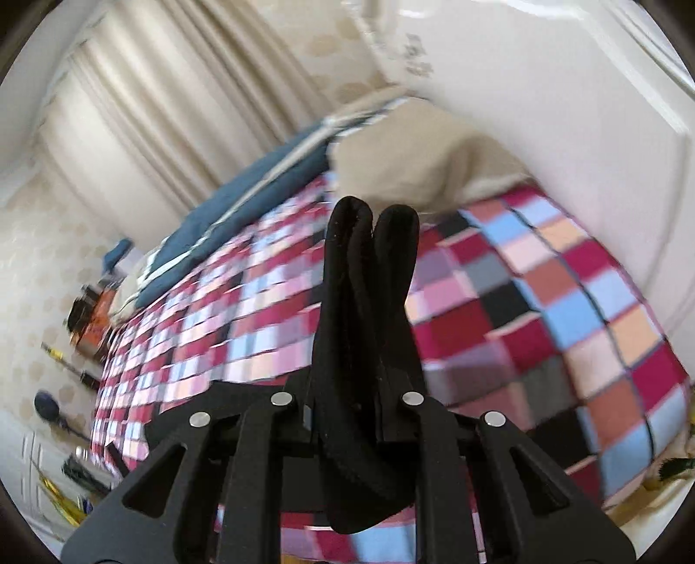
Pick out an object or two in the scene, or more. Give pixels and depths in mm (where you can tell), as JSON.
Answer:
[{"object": "bed", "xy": [543, 304], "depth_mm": 250}, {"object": "black pants", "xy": [369, 278]}]

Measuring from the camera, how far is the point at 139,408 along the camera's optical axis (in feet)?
1.857

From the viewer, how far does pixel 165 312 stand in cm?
89.0

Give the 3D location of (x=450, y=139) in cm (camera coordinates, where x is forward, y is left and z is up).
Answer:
(37.1, -16.7, 23.1)

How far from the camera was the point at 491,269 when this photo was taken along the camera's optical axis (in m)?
0.323

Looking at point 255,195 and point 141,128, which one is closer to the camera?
point 255,195

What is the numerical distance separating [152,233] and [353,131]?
1.855m

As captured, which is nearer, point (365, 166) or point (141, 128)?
point (365, 166)

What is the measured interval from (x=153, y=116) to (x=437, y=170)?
5.941ft

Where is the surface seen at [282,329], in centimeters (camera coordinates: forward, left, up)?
(48.3, 12.3, -9.2)

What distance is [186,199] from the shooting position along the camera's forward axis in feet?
5.071

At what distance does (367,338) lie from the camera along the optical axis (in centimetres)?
10.2

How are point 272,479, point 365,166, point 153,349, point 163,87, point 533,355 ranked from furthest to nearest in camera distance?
1. point 163,87
2. point 153,349
3. point 365,166
4. point 533,355
5. point 272,479

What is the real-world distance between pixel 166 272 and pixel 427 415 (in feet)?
4.222

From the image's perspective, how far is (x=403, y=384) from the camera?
8.8 centimetres

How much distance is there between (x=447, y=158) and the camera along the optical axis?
0.378m

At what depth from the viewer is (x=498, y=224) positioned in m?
0.359

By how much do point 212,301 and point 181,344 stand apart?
0.165m
